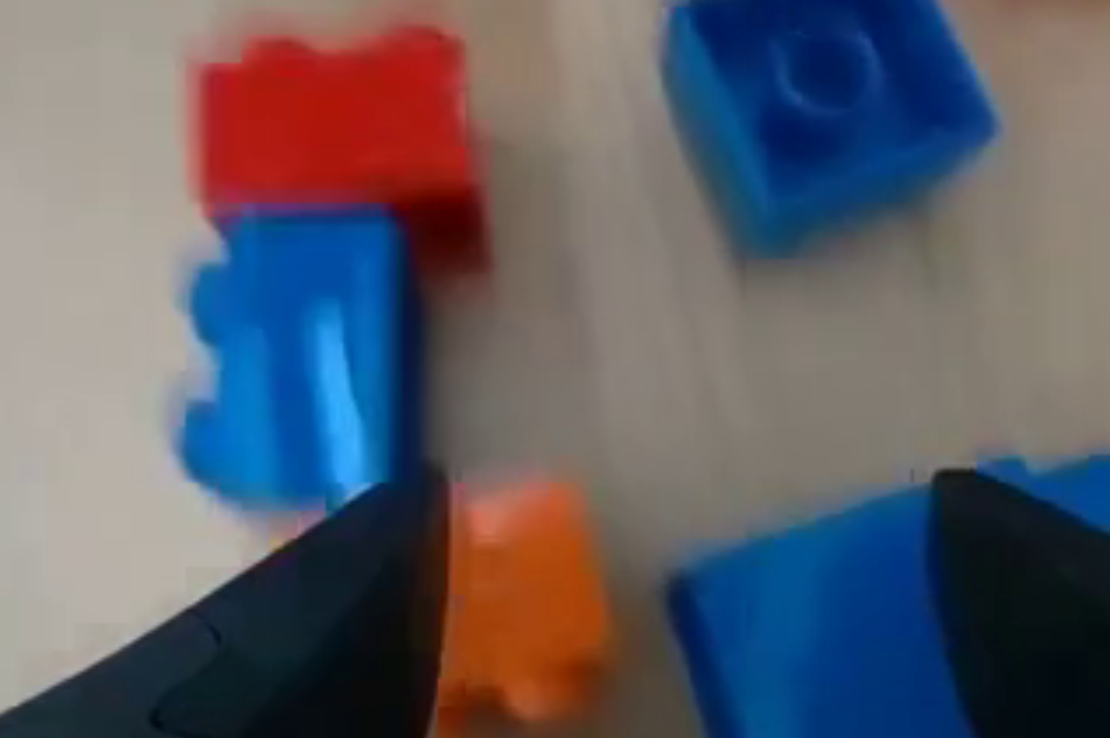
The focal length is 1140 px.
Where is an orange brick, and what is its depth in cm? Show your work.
Location: (516, 589)
Opposite edges: (526, 480), (526, 725)
Span in the image = 725 - 480 = 245 px
True span ≈ 2.6 cm
Distance = focal length × true span / span in the image = 1140 × 2.6 / 245 = 12.1 cm
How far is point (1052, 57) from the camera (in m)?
0.166
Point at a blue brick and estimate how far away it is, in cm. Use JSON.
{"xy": [859, 652], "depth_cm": 11.6}
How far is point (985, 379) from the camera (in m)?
0.154
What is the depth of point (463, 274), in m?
0.155
